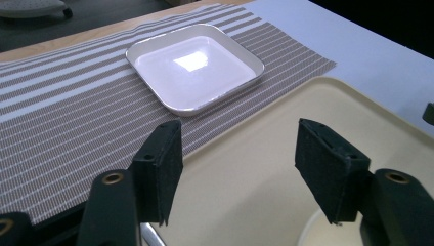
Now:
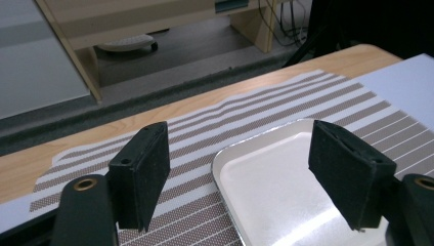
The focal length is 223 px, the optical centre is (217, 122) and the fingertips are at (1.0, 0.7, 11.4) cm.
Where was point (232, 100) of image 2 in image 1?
[145, 24]
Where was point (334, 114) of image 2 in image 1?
[223, 25]
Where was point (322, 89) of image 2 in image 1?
[216, 12]
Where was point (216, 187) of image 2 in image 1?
[134, 69]
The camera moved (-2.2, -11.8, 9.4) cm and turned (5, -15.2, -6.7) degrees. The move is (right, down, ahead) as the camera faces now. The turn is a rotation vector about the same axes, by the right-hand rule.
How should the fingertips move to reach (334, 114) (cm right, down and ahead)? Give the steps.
Same point in image 1: (223, 25)
Lens distortion: small
With the camera's turn undone = (223, 25) rotated by (-5, 15.2, 6.7) degrees = (293, 48)
Disparity in y = 48 − 114 = -66 px
Pixels from centre = 48 − 122 = -74 px
Depth = (focal length × move down − pixels from centre × move ahead) ÷ disparity = (223 × (-11.8) − (-74) × 9.4) ÷ (-66) = (-2631.4 − (-695.6)) ÷ (-66) = -1935.8 ÷ (-66) = 29.3 cm
Right of the camera = (x − centre x) × depth ÷ focal length = (334 − 217) × 29.3 ÷ 223 = 15.4 cm
Down from the camera = (y − centre y) × depth ÷ focal length = (114 − 122) × 29.3 ÷ 223 = -1.1 cm
From the fingertips = (right, down, depth) − fingertips = (15.4, -1.1, 29.3) − (1.0, 0.7, 11.4) = (14.4, -1.8, 17.9) cm
Between the fingers? no
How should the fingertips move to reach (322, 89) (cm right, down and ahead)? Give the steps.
Same point in image 1: (216, 12)
Lens distortion: small
With the camera's turn undone = (216, 12) rotated by (-5, 15.2, 6.7) degrees = (287, 35)
Disparity in y = 35 − 89 = -54 px
Pixels from centre = 35 − 122 = -87 px
Depth = (focal length × move down − pixels from centre × move ahead) ÷ disparity = (223 × (-11.8) − (-87) × 9.4) ÷ (-54) = (-2631.4 − (-817.8)) ÷ (-54) = -1813.6 ÷ (-54) = 33.6 cm
Right of the camera = (x − centre x) × depth ÷ focal length = (322 − 217) × 33.6 ÷ 223 = 15.8 cm
Down from the camera = (y − centre y) × depth ÷ focal length = (89 − 122) × 33.6 ÷ 223 = -5.0 cm
From the fingertips = (right, down, depth) − fingertips = (15.8, -5.0, 33.6) − (1.0, 0.7, 11.4) = (14.8, -5.7, 22.2) cm
Between the fingers? no
